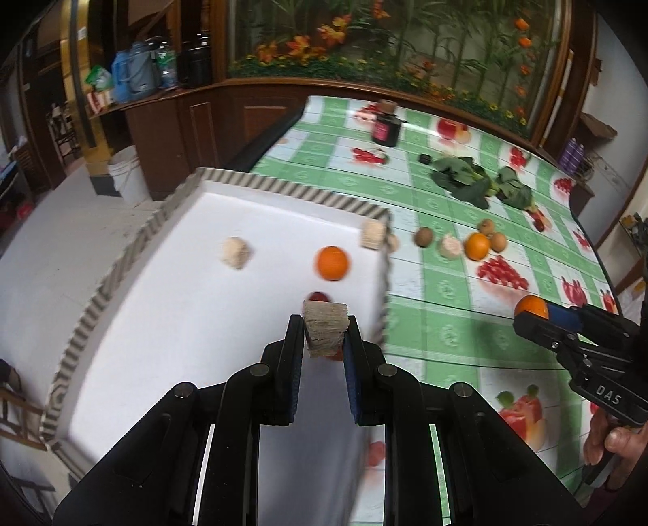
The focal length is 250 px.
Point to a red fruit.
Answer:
(318, 296)

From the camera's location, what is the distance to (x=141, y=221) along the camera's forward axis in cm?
129.7

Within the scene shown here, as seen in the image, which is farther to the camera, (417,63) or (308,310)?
(417,63)

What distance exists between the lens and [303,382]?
0.16m

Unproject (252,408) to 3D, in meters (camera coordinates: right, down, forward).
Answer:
(-0.020, 0.042, 0.063)

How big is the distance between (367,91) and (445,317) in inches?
44.46

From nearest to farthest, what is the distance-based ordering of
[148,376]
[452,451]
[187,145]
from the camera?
[452,451]
[148,376]
[187,145]

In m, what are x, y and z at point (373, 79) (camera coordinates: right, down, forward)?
(0.256, -0.917, 0.966)

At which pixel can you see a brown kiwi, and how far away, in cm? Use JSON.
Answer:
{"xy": [423, 237], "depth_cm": 26.0}

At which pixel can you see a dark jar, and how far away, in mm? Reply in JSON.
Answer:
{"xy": [386, 129], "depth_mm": 414}

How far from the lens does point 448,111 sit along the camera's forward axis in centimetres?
94.0

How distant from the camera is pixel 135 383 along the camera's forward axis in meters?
0.14

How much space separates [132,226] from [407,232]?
166.5 centimetres

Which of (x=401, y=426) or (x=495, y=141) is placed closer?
(x=401, y=426)

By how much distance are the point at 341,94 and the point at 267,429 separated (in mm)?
1260

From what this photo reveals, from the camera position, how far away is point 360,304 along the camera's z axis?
0.21 metres

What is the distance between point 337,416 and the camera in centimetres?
15.1

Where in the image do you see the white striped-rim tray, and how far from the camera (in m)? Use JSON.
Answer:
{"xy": [141, 323], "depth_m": 0.167}

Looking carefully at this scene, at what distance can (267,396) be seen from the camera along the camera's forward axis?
0.235 feet

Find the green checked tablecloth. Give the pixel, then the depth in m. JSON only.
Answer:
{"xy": [445, 323], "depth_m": 0.211}

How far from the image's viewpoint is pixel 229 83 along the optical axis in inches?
37.70

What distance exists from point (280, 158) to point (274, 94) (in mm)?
962
